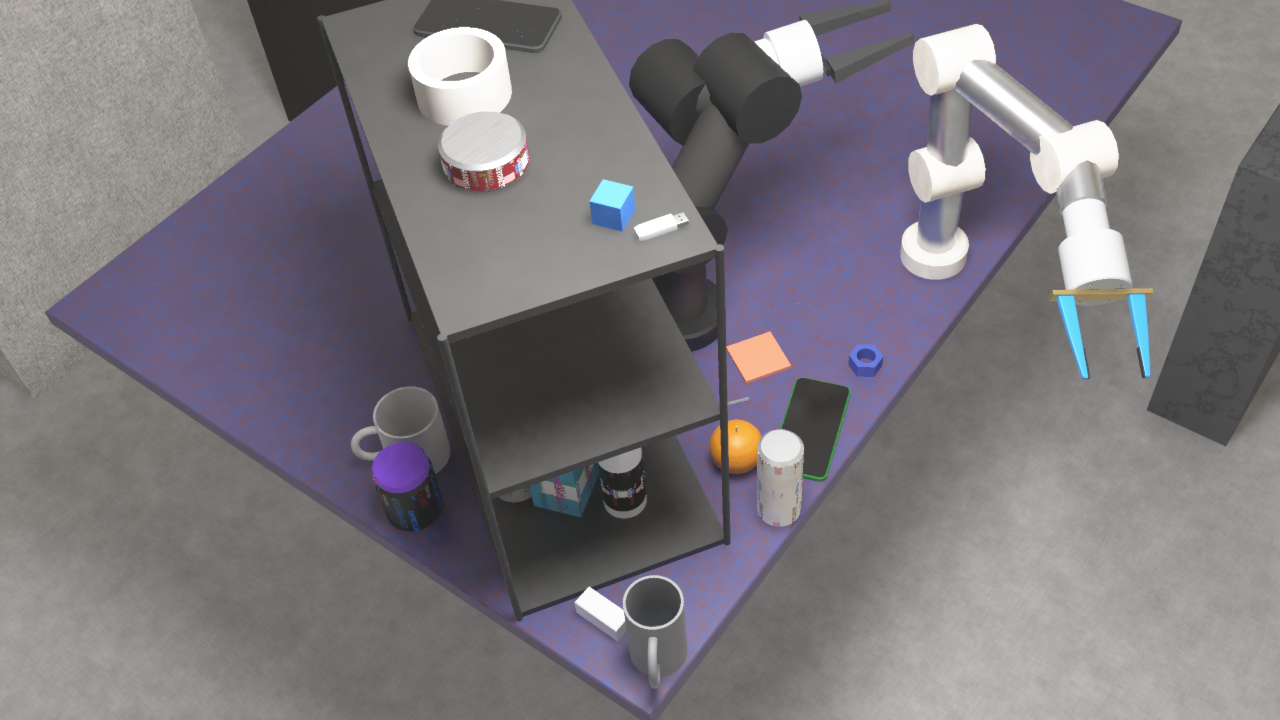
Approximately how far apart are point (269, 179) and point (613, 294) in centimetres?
80.3

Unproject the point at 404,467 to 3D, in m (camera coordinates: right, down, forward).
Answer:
(-0.280, 0.128, 1.584)

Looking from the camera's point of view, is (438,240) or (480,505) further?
(480,505)

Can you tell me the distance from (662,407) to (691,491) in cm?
25.5

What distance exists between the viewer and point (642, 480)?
159.0 cm

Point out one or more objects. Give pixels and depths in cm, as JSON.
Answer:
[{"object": "phone", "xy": [493, 19], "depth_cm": 144.4}]

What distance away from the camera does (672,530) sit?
1607mm

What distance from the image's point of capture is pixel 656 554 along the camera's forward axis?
158.7 cm

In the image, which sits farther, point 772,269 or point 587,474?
point 772,269

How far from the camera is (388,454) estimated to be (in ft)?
5.241

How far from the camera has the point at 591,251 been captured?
4.011 ft

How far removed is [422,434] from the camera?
1.630 metres

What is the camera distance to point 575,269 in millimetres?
1209

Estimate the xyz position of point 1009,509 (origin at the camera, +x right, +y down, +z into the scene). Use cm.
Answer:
(71.7, 29.0, 258.8)

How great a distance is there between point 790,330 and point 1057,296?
40.3 cm

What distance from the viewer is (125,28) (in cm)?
269.5

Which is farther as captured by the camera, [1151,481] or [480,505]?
[1151,481]

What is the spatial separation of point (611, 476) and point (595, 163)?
1.367 feet
